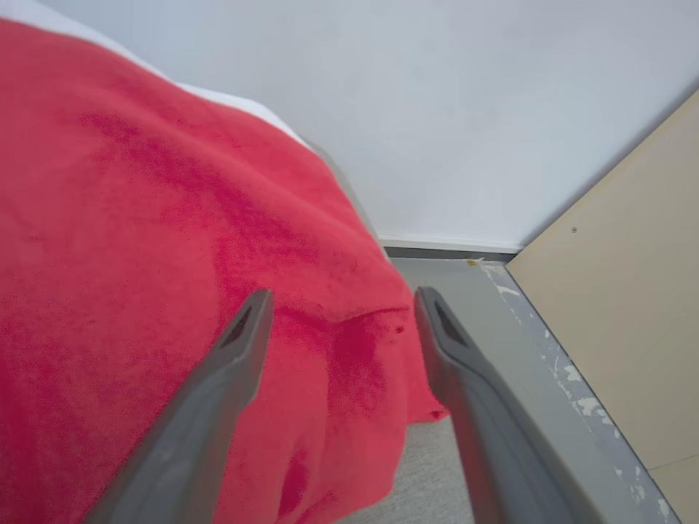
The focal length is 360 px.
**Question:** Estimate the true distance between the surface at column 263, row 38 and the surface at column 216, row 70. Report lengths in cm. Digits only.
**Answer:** 6.5

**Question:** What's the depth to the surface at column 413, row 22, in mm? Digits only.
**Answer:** 444

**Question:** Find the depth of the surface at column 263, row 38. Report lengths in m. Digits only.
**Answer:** 0.423

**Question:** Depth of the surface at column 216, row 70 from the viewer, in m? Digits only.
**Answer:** 0.430

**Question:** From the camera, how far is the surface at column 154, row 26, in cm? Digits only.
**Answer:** 38.2

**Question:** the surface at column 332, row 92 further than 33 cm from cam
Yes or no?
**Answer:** Yes.

